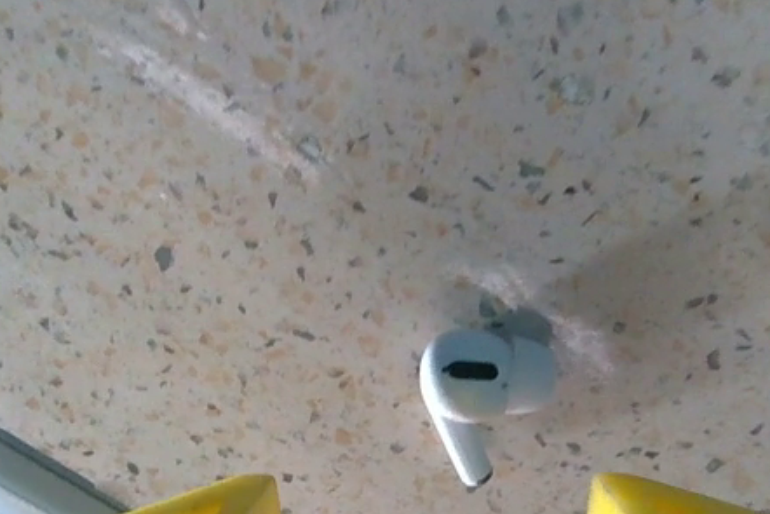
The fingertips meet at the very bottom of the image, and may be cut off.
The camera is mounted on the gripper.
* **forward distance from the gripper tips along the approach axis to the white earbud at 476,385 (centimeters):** 2.1
